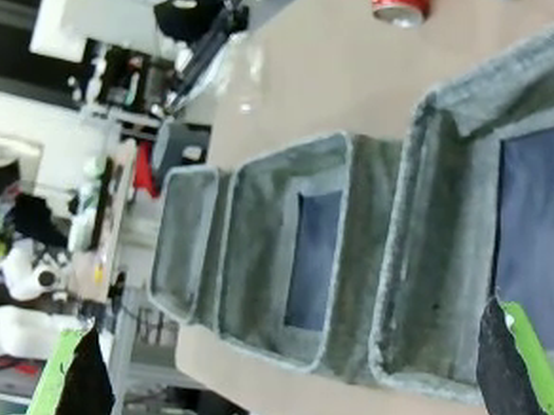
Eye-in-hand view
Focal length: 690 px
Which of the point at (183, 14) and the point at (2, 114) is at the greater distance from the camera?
The point at (2, 114).

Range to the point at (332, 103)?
83.3 centimetres.

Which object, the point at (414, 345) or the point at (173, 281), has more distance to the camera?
The point at (173, 281).

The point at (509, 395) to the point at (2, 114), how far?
549.8 centimetres.

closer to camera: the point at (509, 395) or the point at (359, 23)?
The point at (509, 395).

